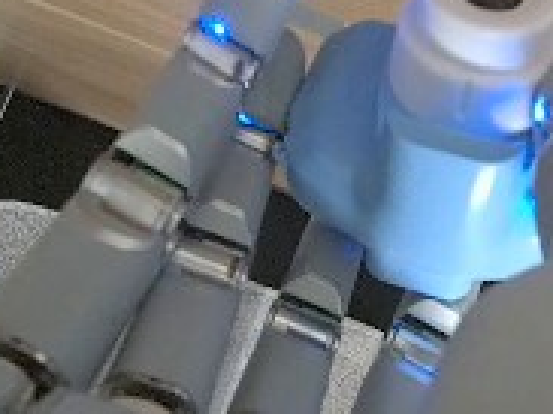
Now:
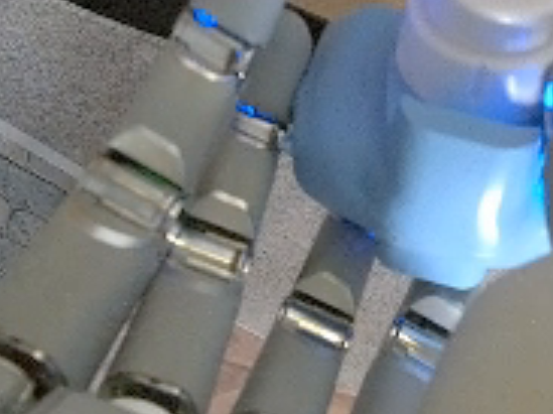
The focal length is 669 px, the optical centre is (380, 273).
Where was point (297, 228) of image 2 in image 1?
out of view
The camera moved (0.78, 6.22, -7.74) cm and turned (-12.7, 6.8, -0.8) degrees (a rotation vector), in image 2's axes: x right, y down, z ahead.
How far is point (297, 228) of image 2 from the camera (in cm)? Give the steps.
In image 1: out of view, so can't triangulate
Depth ≈ 52.1 cm
